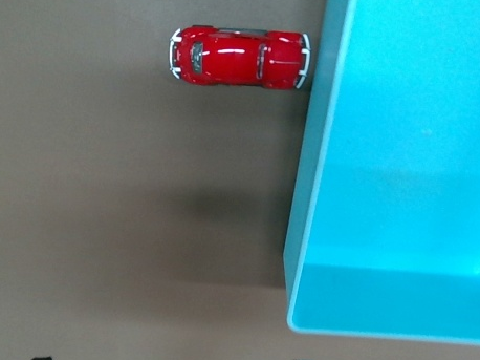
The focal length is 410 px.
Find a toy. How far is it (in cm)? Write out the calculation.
Location: (239, 57)
Edge pixels: (170, 53), (310, 61)
Span in the image = sqrt((310 - 170)^2 + (61 - 53)^2) = 140 px
True span ≈ 11.7 cm
Distance = focal length * true span / span in the image = 410 * 11.7 / 140 = 34.3 cm
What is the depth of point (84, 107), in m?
0.38
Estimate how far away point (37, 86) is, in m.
0.37
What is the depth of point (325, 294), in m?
0.40
